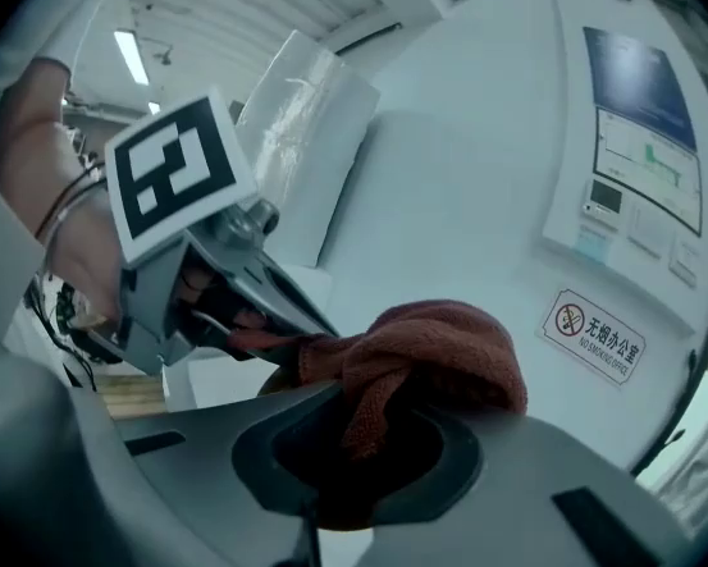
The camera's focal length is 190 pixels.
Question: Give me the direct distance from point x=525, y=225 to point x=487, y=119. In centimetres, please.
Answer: 32.8 cm

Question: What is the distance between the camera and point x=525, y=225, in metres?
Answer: 0.333 m

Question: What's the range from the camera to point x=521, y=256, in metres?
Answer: 0.340 m

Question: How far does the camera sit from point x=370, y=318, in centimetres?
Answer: 57.8 cm

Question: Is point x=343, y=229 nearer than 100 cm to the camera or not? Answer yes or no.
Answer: yes

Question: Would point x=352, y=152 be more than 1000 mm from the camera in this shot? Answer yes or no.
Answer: no

